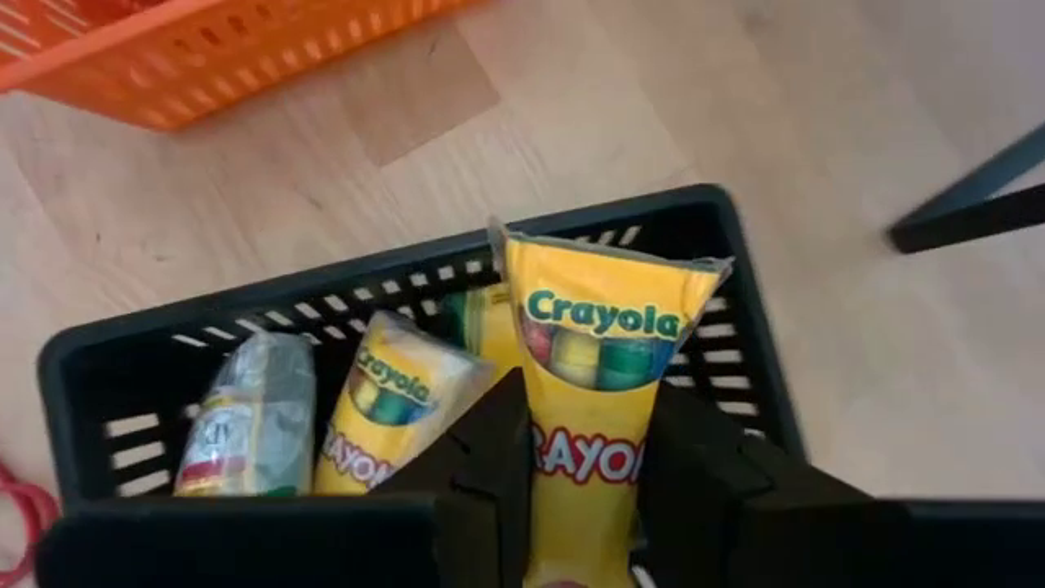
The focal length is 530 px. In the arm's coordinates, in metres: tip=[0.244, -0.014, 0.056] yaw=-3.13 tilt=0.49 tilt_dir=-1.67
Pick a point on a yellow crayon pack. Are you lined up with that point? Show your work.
Yellow crayon pack: pixel (603, 368)
Going straight down, the gripper lands at: (575, 385)
Gap right in the image ≈ 0.000 m
Gap up in the image ≈ 0.004 m
Image right, in the arm's axes = (cos(yaw), sin(yaw)) = (cos(-3.13), sin(-3.13)) = (-1.000, -0.012)
Image up, in the arm's axes = (-sin(yaw), cos(yaw)) = (0.012, -1.000)
Move = gap right × image right + gap up × image up = 0.000 × (-1.000, -0.012) + 0.004 × (0.012, -1.000) = (0.000, -0.004) m
Target = tip + move = (0.244, -0.014) + (0.000, -0.004) = (0.244, -0.018) m
Length of the move = √(0.000² + (-0.004)²) = 0.004 m
Lined up (within 0.02 m)? 0.004 < 0.02, so yes
